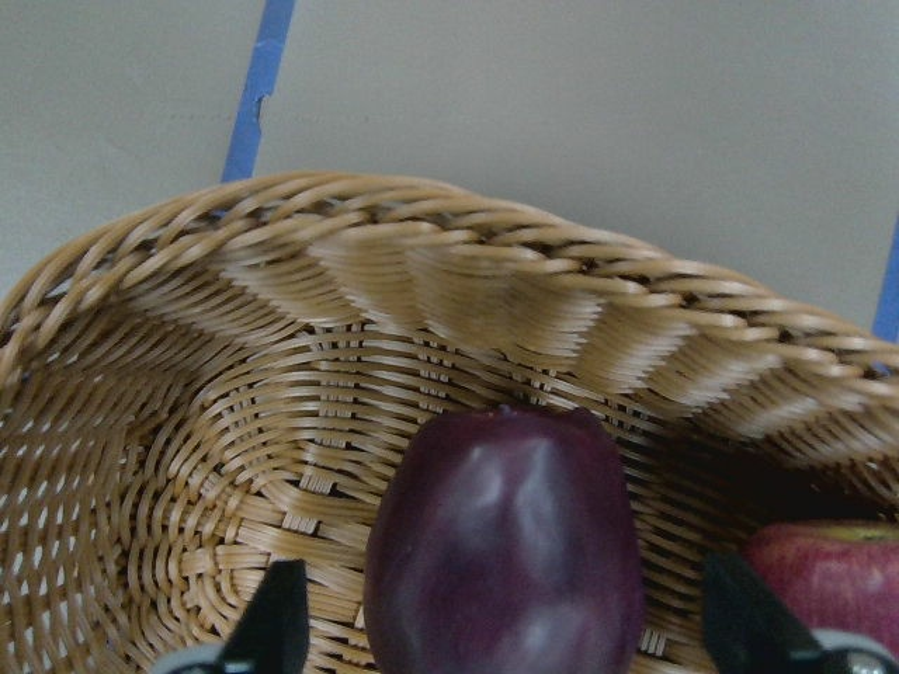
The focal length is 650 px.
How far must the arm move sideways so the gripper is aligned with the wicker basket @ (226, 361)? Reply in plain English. About 8.5cm to the left, I think.
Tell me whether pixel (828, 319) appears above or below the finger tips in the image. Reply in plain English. In the image, pixel (828, 319) is above the finger tips.
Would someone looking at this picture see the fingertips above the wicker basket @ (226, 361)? No.
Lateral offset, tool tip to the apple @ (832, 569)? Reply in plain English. I'd say 8.4cm to the right.
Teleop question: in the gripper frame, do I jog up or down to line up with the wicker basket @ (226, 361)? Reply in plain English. Go up.
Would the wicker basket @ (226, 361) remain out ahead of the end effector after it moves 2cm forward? Yes.
